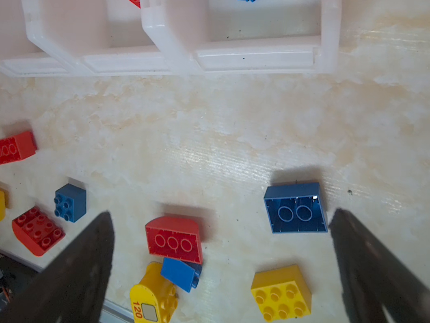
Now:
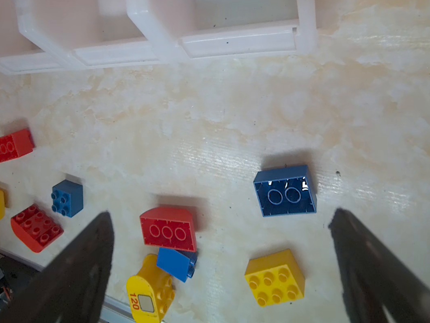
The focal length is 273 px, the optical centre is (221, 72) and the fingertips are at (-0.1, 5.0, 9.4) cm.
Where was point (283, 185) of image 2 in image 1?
[294, 203]
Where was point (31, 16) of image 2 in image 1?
[40, 23]
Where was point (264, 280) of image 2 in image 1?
[271, 296]
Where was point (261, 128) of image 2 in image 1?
[273, 143]
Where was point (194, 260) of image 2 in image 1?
[199, 271]
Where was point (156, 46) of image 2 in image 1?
[169, 58]
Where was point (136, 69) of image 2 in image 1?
[144, 77]
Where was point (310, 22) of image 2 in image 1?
[332, 44]
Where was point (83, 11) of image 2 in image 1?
[92, 17]
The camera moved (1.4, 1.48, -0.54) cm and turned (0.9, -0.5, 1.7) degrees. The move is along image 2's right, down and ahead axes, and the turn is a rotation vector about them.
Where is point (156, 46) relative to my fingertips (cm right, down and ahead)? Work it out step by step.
Same point in image 1: (169, 58)
Lens distortion: small, but non-square pixels can throw off triangulation
Estimated depth ~ 23.1 cm
Right of the camera ~ -5.5 cm
Down from the camera ~ -2.0 cm
From the fingertips = (right, down, depth) - fingertips = (-5.5, -2.0, 23.1) - (-0.1, 5.0, 9.4) = (-5.4, -7.0, 13.7) cm
Between the fingers? no
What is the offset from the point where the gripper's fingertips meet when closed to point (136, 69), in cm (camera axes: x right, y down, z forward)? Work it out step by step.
Same point in image 1: (144, 77)
Lens distortion: small, but non-square pixels can throw off triangulation
Estimated depth ~ 30.3 cm
Right of the camera = (x - centre x) * depth / focal length = (136 - 221) * 30.3 / 273 = -9.4 cm
Down from the camera = (y - centre y) * depth / focal length = (69 - 72) * 30.3 / 273 = -0.3 cm
From the fingertips = (right, down, depth) - fingertips = (-9.4, -0.3, 30.3) - (-0.1, 5.0, 9.4) = (-9.3, -5.3, 20.9) cm
Between the fingers? no
